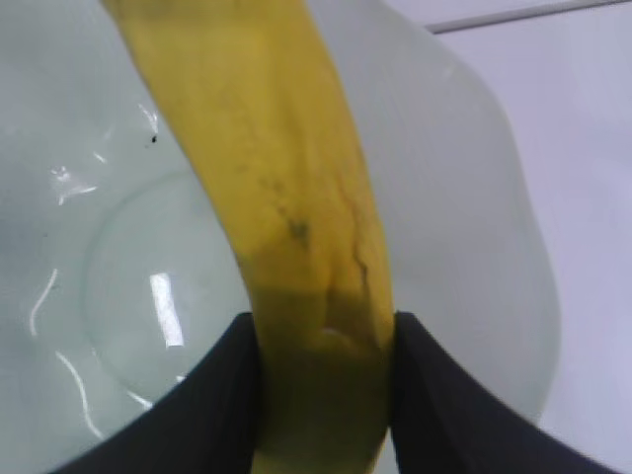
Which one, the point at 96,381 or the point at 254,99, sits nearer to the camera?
the point at 254,99

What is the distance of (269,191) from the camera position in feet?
0.287

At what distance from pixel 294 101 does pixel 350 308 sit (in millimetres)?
41

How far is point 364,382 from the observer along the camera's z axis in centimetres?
10.1

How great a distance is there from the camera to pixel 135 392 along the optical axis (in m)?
0.173

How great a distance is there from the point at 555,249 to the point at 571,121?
0.183 ft

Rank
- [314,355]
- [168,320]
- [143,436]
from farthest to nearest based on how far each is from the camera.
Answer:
[168,320]
[314,355]
[143,436]

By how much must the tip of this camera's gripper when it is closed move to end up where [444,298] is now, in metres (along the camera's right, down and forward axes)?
(0.046, -0.002, 0.062)

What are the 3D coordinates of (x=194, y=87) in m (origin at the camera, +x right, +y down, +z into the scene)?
(-0.021, -0.023, 0.083)

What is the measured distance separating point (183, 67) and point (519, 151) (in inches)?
6.45

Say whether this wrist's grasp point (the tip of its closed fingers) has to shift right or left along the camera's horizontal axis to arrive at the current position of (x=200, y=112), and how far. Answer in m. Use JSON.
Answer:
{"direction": "left", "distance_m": 0.022}

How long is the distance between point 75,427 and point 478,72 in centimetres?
20.6

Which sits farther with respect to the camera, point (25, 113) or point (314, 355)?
point (25, 113)

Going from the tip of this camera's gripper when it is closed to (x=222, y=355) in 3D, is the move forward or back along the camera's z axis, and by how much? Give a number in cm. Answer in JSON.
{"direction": "back", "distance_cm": 2.6}

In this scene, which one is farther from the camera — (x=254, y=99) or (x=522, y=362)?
(x=522, y=362)

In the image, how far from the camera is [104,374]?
6.78 inches

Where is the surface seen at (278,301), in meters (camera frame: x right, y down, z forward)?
(-0.007, 0.016, 0.095)

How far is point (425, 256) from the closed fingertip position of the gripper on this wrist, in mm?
79

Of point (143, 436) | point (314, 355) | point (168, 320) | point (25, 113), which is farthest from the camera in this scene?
point (168, 320)

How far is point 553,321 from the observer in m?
0.197

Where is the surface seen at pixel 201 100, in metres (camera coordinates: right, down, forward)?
(-0.020, -0.021, 0.083)

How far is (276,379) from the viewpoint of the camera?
0.101 metres

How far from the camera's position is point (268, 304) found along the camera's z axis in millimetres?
96

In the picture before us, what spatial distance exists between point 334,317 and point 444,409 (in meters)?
0.027

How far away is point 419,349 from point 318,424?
28mm

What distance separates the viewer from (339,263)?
0.092 metres

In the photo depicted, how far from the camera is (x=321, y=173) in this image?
87 millimetres
